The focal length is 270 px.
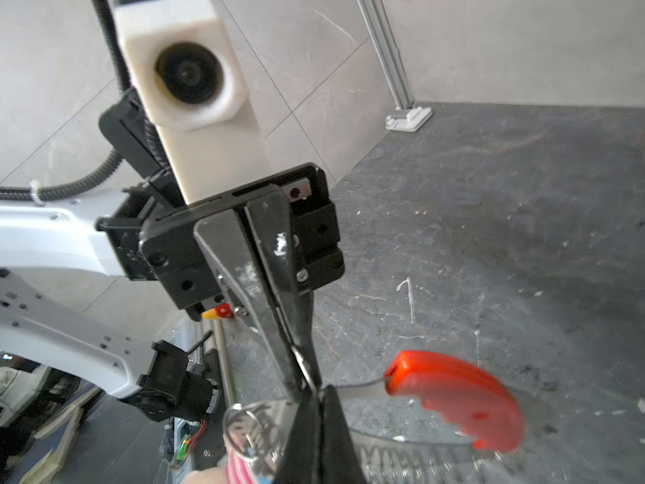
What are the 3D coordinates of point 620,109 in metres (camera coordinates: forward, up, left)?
(0.383, 0.174, -0.418)

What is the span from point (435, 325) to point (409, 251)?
125 mm

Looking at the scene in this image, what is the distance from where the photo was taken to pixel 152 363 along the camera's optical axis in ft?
1.30

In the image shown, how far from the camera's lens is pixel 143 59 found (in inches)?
3.31

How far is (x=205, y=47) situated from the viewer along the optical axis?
3.51 inches

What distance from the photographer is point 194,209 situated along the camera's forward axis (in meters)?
0.14

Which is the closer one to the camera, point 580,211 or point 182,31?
point 182,31

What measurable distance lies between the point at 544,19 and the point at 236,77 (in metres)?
0.55

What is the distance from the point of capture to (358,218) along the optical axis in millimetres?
561

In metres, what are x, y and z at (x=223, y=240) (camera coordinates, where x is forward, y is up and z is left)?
(0.119, 0.000, 0.044)

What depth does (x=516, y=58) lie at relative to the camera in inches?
18.86

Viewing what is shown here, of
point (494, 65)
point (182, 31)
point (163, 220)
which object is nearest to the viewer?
point (182, 31)

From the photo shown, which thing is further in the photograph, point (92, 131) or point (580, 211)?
point (92, 131)

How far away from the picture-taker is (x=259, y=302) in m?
0.10

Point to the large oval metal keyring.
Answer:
(254, 433)

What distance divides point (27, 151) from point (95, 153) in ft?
0.33

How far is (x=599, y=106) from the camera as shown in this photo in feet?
1.33

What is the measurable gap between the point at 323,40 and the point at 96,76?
46.8cm
